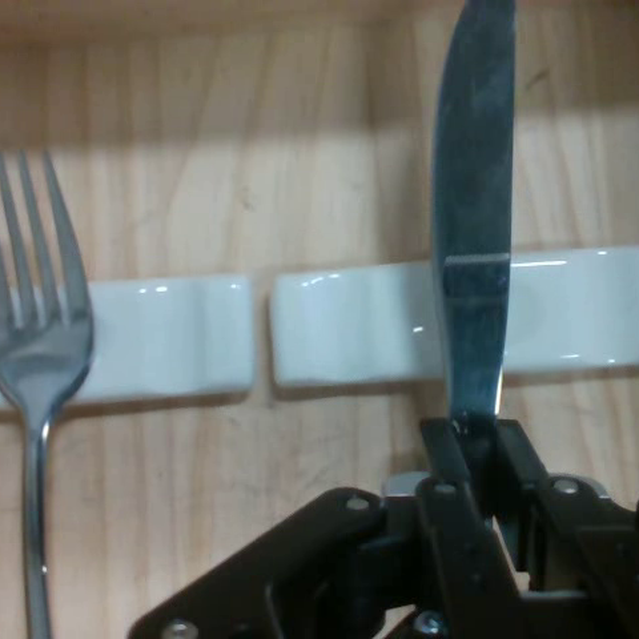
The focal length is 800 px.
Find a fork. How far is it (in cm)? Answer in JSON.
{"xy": [35, 321], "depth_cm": 22.3}
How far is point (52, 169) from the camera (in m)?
0.242
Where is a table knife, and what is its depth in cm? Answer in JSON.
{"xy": [475, 266], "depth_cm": 17.9}
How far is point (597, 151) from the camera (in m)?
0.239
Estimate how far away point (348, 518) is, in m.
0.130
